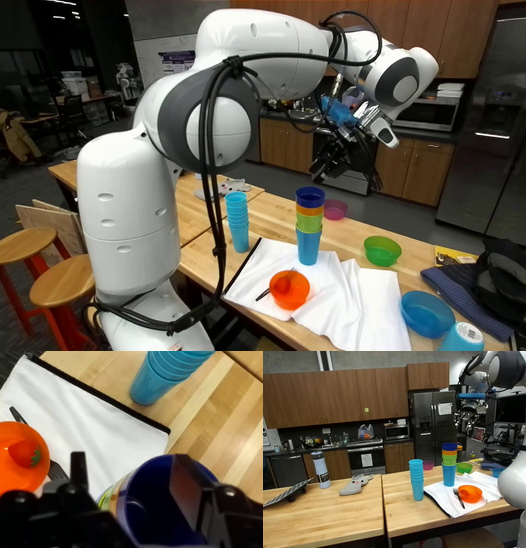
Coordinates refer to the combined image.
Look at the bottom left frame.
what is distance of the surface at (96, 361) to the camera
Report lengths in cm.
59.3

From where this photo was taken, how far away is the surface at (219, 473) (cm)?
61.0

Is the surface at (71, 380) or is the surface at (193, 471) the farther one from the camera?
surface at (71, 380)

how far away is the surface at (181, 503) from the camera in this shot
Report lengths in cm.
16.6

